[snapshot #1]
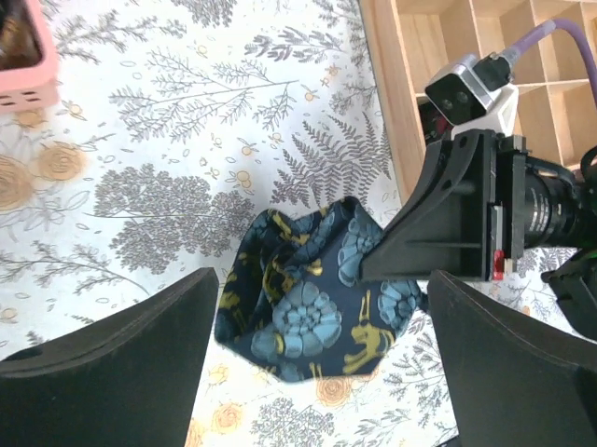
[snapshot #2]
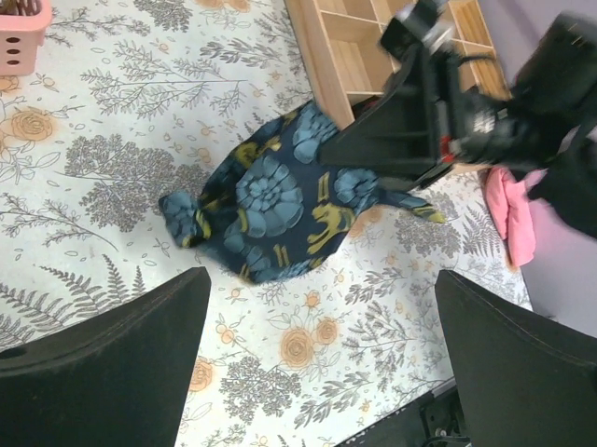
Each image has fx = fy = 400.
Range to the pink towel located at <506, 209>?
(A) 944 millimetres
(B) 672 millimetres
(B) 672 millimetres

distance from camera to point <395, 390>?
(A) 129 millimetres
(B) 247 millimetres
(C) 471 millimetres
(C) 471 millimetres

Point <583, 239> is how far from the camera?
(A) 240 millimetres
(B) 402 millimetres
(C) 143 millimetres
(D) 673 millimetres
(D) 673 millimetres

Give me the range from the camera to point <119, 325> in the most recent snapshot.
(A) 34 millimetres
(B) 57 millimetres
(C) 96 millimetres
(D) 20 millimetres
(C) 96 millimetres

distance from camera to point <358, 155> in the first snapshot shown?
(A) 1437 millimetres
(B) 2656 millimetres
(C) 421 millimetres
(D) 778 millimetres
(C) 421 millimetres

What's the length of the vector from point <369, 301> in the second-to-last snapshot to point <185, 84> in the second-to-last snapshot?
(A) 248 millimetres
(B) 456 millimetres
(A) 248 millimetres

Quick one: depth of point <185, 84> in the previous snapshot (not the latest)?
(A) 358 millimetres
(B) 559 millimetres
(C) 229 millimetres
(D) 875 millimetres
(A) 358 millimetres

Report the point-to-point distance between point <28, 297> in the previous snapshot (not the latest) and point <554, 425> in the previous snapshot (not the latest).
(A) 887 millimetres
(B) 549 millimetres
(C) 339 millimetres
(C) 339 millimetres

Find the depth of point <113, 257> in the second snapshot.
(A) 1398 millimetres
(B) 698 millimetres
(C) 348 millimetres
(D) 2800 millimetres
(C) 348 millimetres

